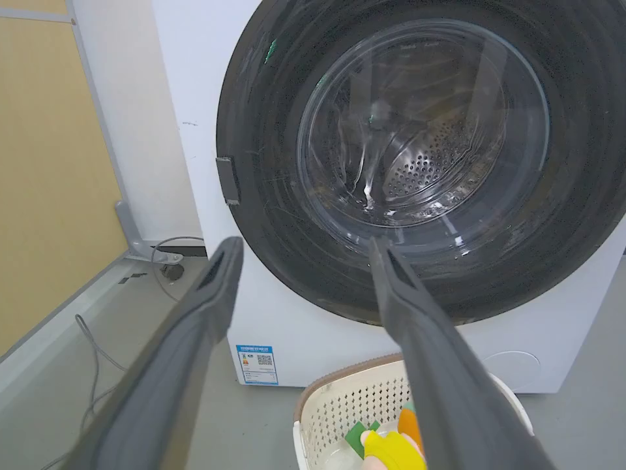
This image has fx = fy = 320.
Seen from the camera, of the spot at <544, 329> and the spot at <349, 97> the further one is the spot at <544, 329>.
In this image, the depth of the spot at <478, 136> is roughly 411 mm.
The camera's distance to the spot at <75, 128> comes out to 858 mm.
Out of the spot at <597, 49> and the spot at <262, 281>, the one further from the camera is the spot at <262, 281>.
The estimated depth of the spot at <616, 296> from the camera is 822 mm.
The 3D distance between the spot at <349, 97> and the spot at <75, 128> comes to 850 mm.
Taking depth into account, the spot at <478, 136> and the spot at <262, 281> are 376 mm apart.
